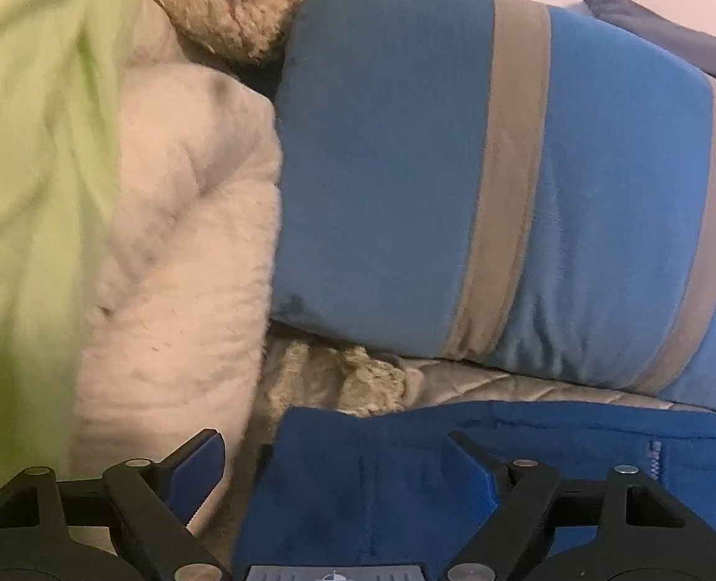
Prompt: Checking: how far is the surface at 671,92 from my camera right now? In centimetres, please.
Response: 29.5

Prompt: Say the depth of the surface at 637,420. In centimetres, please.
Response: 28.0

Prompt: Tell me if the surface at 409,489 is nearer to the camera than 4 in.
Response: No

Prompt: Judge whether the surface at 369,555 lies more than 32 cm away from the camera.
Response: No

